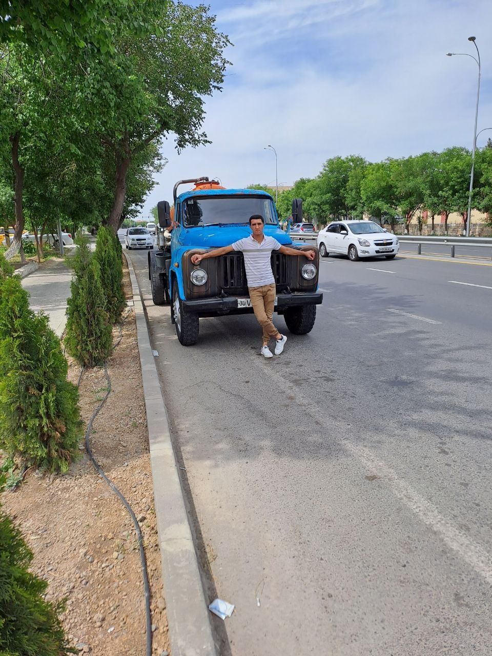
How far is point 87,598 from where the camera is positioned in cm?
239

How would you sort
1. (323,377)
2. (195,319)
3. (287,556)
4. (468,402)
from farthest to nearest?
(195,319) → (323,377) → (468,402) → (287,556)

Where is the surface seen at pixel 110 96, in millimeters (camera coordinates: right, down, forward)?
(-2658, -4538, 9516)

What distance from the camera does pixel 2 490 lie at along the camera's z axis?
1732 mm

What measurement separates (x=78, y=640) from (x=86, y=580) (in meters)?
0.37

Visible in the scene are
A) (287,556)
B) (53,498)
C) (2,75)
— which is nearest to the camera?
(287,556)

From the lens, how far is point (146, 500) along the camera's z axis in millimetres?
3201

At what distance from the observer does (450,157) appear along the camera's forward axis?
4753 cm

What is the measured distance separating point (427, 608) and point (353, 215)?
66.5 meters

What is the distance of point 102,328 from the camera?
6.07 metres

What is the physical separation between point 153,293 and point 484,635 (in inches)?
379

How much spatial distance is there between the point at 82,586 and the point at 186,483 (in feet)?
3.67

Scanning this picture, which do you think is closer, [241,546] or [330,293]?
[241,546]

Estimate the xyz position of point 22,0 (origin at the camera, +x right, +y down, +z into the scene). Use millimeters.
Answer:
(-2397, -3514, 5211)

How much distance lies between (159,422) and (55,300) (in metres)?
9.89

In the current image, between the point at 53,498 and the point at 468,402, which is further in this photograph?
the point at 468,402

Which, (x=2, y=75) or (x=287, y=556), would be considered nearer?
(x=287, y=556)

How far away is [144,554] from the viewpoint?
2676 millimetres

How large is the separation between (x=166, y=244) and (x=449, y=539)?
9.77m

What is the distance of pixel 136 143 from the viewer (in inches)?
772

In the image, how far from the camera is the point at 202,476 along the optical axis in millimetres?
3574

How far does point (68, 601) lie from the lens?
2.37 metres

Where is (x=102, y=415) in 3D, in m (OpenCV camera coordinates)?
(-1.35, 0.83, 4.57)
